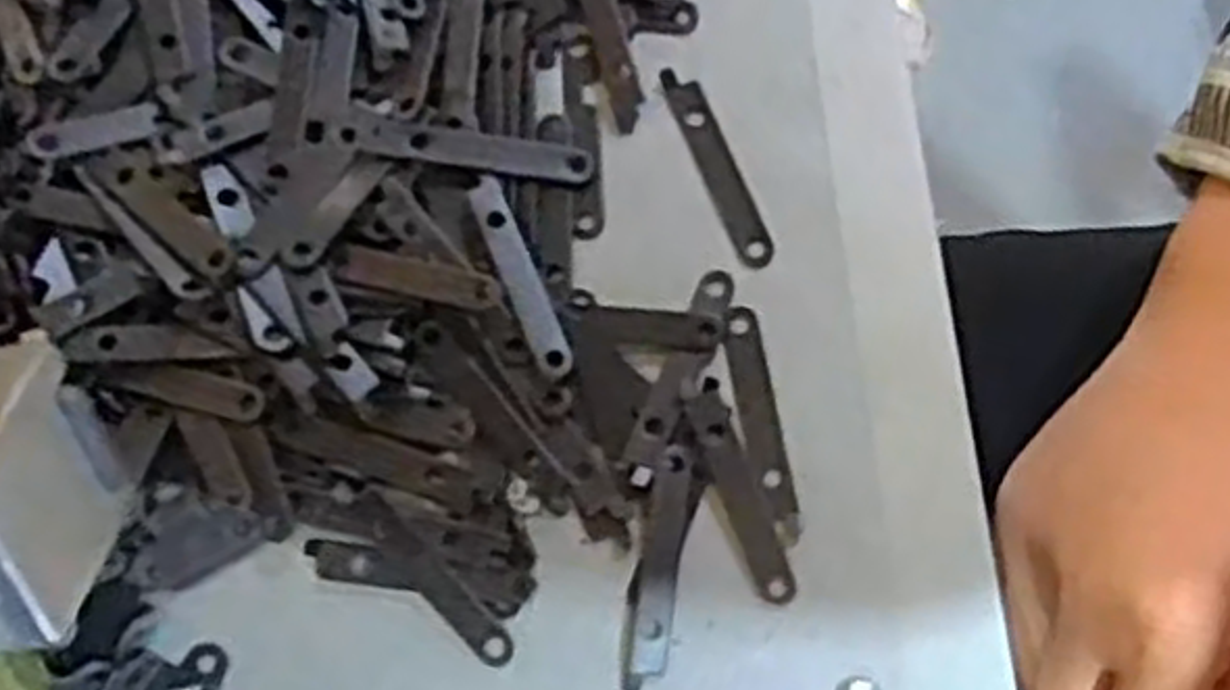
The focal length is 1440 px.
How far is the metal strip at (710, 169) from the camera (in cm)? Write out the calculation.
Edges: (671, 69), (762, 268)
Actual span ≈ 5.3 cm
Span in the image = √((762 - 671)² + (268 - 69)²) = 219 px
Depth = focal length × actual span / span in the image = 1440 × 5.3 / 219 = 34.8 cm
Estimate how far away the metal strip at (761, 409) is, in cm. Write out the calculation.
Edges: (736, 305), (788, 539)
Actual span ≈ 5.5 cm
Span in the image = √((788 - 736)² + (539 - 305)²) = 240 px
Depth = focal length × actual span / span in the image = 1440 × 5.5 / 240 = 33.0 cm
